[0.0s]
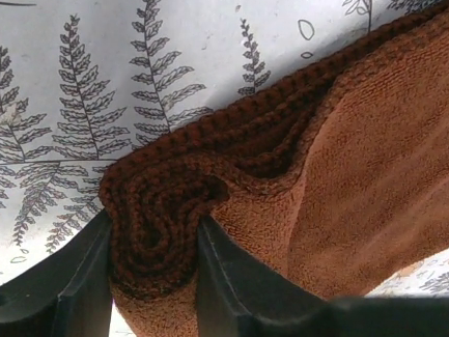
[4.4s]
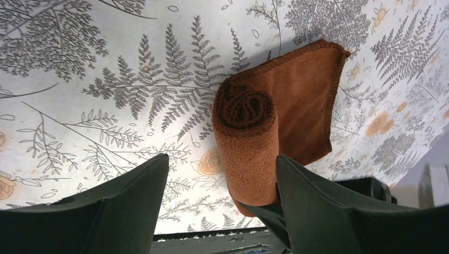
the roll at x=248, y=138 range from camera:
17cm.
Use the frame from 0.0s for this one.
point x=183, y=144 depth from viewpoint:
14cm.
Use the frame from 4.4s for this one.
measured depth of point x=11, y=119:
14cm.
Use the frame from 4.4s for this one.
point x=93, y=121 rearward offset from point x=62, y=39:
3cm.
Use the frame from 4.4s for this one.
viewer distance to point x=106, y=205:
7cm.
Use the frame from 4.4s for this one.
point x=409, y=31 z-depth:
27cm.
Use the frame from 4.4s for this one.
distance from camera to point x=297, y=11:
19cm.
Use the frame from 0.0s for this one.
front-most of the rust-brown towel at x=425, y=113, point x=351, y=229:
The rust-brown towel at x=425, y=113.
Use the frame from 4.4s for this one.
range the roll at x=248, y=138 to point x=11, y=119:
15cm.
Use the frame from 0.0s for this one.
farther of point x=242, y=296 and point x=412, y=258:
Point x=412, y=258.
